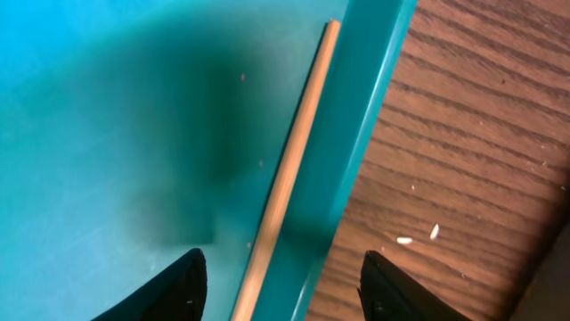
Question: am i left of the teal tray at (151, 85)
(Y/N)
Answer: N

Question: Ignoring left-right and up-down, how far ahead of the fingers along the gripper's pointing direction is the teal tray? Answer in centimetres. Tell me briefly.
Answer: Estimated 2.1 cm.

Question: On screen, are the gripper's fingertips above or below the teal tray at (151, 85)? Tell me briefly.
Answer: In the shot, the gripper's fingertips are below the teal tray at (151, 85).

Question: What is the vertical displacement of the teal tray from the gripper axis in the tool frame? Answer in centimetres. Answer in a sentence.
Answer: Shift 5.4 cm up to line up.

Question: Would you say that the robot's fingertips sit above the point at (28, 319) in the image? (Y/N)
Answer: Y.

